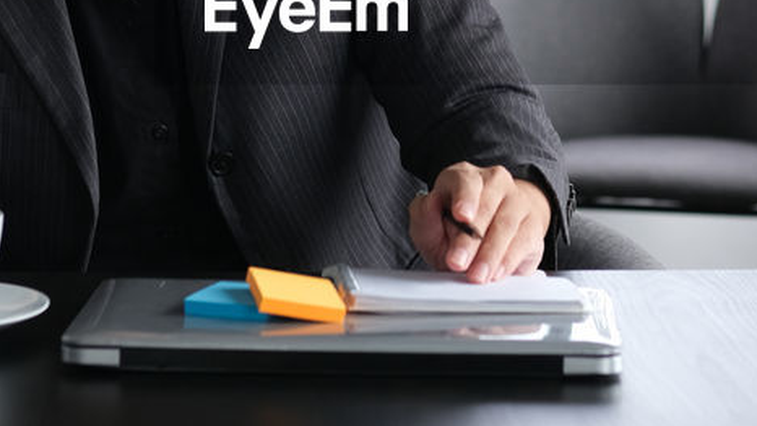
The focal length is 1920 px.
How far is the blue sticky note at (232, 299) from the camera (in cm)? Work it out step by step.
Edges: (185, 315), (270, 318)
Real span ≈ 5.8 cm
Apparent span = √((270 - 185)² + (318 - 315)²) = 85 px
Depth = focal length × real span / apparent span = 1920 × 5.8 / 85 = 131.0 cm
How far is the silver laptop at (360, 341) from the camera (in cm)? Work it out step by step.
Edges: (69, 324), (619, 334)
Real span ≈ 36.1 cm
Apparent span = √((619 - 69)² + (334 - 324)²) = 550 px
Depth = focal length × real span / apparent span = 1920 × 36.1 / 550 = 126.0 cm
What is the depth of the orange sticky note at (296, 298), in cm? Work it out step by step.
Edges: (249, 289), (346, 304)
Real span ≈ 6.7 cm
Apparent span = √((346 - 249)² + (304 - 289)²) = 98 px
Depth = focal length × real span / apparent span = 1920 × 6.7 / 98 = 131.3 cm
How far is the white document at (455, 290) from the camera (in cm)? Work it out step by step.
Edges: (337, 290), (584, 297)
Real span ≈ 17.2 cm
Apparent span = √((584 - 337)² + (297 - 290)²) = 247 px
Depth = focal length × real span / apparent span = 1920 × 17.2 / 247 = 133.7 cm
